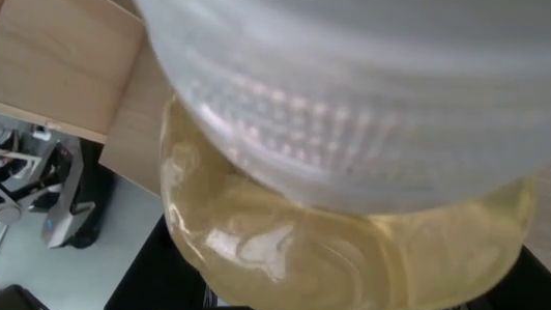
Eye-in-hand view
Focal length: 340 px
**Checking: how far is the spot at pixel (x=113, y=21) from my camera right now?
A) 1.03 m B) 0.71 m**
B)

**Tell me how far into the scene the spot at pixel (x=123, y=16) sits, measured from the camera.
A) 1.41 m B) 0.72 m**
B)

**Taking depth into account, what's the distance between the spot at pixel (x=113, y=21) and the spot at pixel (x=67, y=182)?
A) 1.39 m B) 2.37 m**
A)

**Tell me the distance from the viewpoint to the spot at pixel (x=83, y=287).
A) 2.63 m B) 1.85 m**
B)

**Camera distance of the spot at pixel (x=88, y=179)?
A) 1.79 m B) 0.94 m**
A)

